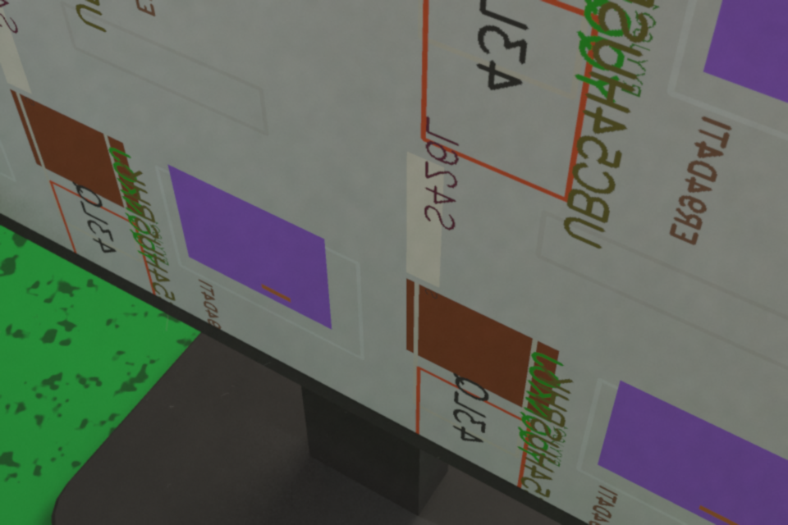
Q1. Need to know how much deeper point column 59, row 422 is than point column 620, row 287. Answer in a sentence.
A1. Seen from the camera, point column 59, row 422 lies further off than point column 620, row 287 by about 231 millimeters.

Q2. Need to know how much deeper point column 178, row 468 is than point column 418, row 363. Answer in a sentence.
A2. Seen from the camera, point column 178, row 468 lies further off than point column 418, row 363 by about 122 millimeters.

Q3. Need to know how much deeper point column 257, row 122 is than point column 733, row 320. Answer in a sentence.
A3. Seen from the camera, point column 257, row 122 lies further off than point column 733, row 320 by about 52 millimeters.

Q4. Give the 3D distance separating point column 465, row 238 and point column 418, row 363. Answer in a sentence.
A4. The direct distance between point column 465, row 238 and point column 418, row 363 works out to 73 millimeters.

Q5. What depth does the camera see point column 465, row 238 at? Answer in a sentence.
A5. The camera is separated from point column 465, row 238 by 310 millimeters.

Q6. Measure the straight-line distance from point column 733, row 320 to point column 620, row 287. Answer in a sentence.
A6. Point column 733, row 320 and point column 620, row 287 are 29 millimeters apart.

